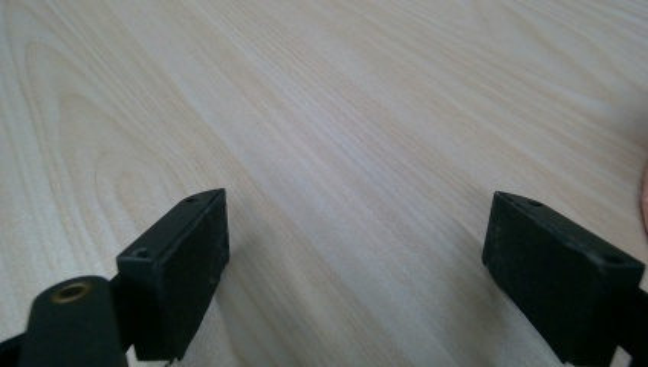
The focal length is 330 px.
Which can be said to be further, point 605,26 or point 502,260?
point 605,26

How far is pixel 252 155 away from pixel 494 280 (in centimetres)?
8.9

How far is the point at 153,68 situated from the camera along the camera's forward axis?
0.143 metres

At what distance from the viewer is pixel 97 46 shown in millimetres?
150

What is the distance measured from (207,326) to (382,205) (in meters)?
0.064

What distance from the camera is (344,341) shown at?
91mm

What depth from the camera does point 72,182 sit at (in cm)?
11.6

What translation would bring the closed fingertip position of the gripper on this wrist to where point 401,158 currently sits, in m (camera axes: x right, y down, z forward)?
(0.019, -0.016, 0.008)

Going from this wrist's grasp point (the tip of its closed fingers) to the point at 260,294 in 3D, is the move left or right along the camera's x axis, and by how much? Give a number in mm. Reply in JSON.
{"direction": "left", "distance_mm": 27}

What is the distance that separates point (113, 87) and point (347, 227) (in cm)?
11.3

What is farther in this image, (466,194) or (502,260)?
(466,194)

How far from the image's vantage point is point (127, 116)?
13.0cm

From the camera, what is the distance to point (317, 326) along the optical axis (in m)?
0.093

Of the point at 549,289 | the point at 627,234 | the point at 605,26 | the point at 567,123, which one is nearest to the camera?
the point at 549,289

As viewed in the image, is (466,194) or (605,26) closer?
(466,194)

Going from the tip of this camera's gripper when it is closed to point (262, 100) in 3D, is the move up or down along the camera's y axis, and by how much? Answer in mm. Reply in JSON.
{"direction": "up", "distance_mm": 40}

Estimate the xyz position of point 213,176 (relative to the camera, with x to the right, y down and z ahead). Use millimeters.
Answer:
(-39, -2, 117)

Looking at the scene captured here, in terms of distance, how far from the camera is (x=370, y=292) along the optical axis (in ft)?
0.319

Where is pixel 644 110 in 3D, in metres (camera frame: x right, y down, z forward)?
(0.126, -0.028, 0.130)

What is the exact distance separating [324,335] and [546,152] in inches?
4.00

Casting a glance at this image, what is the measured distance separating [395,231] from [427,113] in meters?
0.052

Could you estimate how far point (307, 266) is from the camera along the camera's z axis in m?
0.101

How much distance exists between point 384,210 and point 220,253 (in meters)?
0.053

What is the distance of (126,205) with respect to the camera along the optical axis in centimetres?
11.1

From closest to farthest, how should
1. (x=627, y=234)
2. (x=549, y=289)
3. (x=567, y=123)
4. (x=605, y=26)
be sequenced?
(x=549, y=289) < (x=627, y=234) < (x=567, y=123) < (x=605, y=26)

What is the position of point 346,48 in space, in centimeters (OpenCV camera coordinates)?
(1.0, -6.0, 14.8)

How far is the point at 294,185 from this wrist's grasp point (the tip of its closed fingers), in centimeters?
2.0
